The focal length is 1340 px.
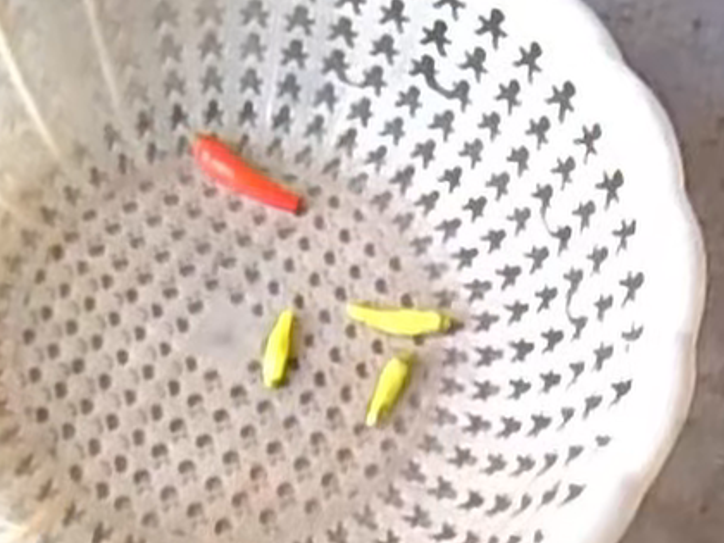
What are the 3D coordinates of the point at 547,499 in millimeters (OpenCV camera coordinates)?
(67, 83, 491)

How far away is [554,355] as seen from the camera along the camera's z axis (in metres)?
0.559

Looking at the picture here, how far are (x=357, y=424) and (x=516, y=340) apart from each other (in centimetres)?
7.8

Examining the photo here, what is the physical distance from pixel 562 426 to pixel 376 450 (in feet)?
0.263

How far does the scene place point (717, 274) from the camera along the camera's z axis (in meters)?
0.621

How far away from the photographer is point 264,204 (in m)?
0.608

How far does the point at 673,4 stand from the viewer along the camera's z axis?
696 millimetres

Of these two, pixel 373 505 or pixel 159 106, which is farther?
pixel 159 106

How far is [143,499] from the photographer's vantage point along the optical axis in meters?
0.542

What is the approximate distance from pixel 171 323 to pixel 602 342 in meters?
0.184

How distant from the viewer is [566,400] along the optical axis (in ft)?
1.760

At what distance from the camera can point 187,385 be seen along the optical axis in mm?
565

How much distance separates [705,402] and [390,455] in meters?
0.142

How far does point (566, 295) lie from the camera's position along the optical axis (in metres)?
0.564

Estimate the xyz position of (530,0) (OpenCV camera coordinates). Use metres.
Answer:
(0.069, -0.111, 0.554)

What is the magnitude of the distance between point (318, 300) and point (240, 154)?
8.7 centimetres

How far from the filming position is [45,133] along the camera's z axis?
1.979 feet

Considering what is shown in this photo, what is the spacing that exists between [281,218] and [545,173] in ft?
0.394

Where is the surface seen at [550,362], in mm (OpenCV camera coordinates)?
(78, 38, 559)
